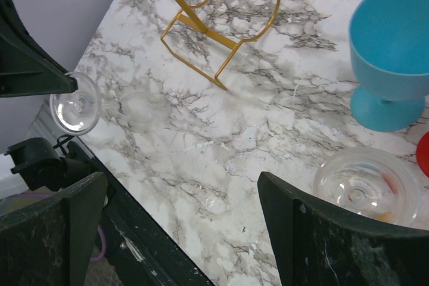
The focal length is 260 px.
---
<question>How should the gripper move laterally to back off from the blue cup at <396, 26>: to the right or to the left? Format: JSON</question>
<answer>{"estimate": "left"}</answer>
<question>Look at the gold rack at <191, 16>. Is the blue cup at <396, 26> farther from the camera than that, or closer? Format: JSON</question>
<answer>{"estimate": "closer"}</answer>
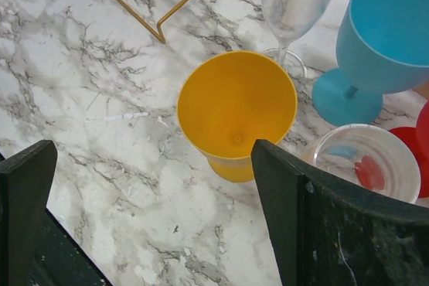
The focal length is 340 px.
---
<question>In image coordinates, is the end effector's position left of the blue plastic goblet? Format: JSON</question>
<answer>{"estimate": true}</answer>
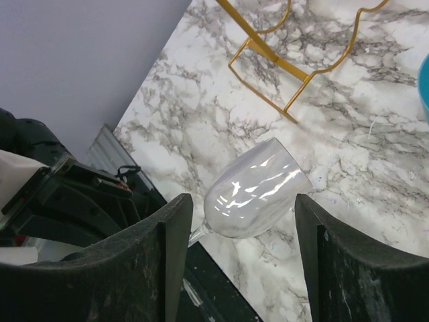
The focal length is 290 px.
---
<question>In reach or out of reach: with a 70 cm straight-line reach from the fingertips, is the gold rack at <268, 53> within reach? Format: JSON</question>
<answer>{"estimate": true}</answer>
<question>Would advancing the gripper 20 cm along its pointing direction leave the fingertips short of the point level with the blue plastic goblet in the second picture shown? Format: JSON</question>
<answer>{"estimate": false}</answer>
